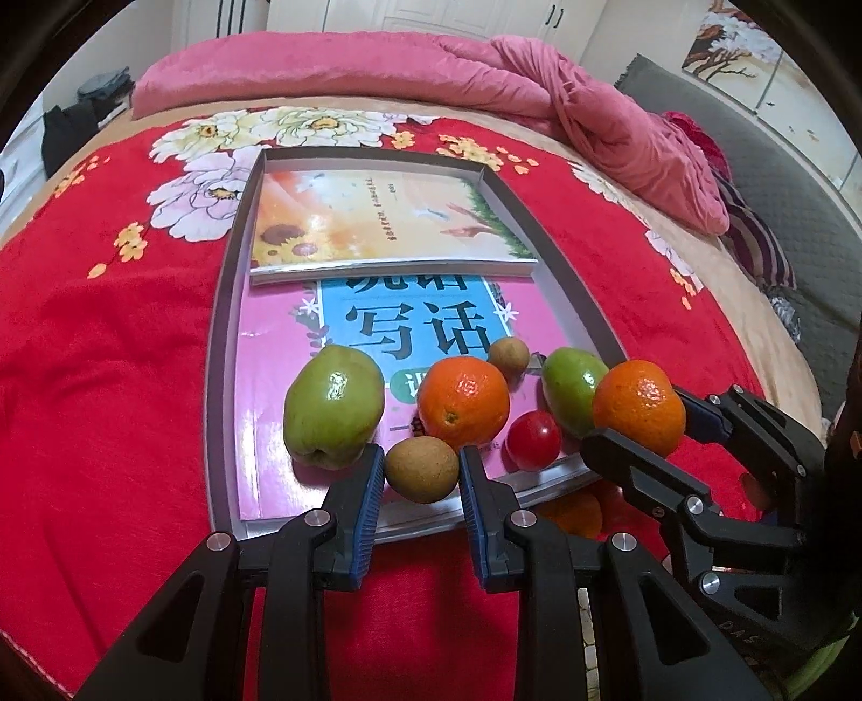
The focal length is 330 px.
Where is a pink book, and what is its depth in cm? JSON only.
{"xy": [269, 432], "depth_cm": 13.8}
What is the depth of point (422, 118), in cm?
36.9
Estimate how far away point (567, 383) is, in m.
0.162
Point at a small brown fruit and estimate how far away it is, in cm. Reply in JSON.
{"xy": [422, 469], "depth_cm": 10.8}
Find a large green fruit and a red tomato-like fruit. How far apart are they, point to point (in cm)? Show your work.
Large green fruit: pixel (333, 413), depth: about 11.6 cm
Red tomato-like fruit: pixel (534, 440), depth: about 14.4 cm
Offset across the image: about 8.4 cm
Depth offset = 14.4 - 11.6 = 2.8 cm
Straight-line distance = sqrt(offset across the image^2 + depth offset^2) = sqrt(8.4^2 + 2.8^2) = 8.9 cm
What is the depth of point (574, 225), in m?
0.309
